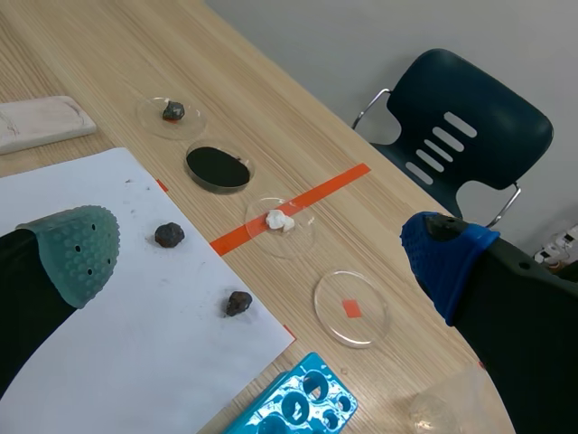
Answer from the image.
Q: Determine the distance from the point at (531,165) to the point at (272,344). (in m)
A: 0.937m.
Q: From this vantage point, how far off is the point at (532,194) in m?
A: 1.498m.
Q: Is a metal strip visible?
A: No.
